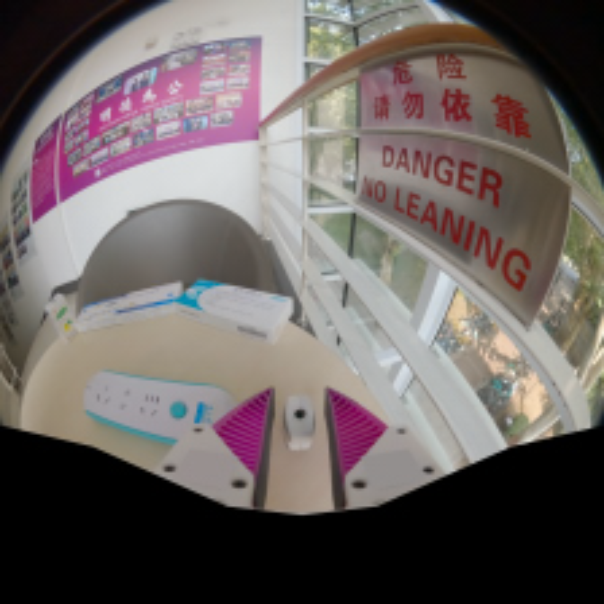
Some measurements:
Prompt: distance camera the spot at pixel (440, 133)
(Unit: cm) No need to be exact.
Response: I'd say 18 cm.

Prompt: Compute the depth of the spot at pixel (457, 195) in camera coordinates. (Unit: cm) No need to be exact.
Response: 21 cm from the camera.

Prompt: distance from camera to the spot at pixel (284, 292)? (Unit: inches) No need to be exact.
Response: I'd say 46 in.

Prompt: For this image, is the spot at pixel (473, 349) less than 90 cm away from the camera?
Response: no

